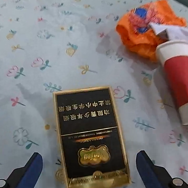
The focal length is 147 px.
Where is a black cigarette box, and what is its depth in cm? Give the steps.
Position in the image: (91, 141)
Endpoints: (59, 144), (121, 136)
Size in pixels = sqrt((121 - 59)^2 + (144 - 136)^2) = 63 px
Physical size: about 5.2 cm
Depth = focal length * physical size / size in pixels = 147 * 5.2 / 63 = 12.1 cm
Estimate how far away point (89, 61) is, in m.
0.16
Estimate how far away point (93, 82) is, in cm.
15.0
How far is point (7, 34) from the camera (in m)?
0.17
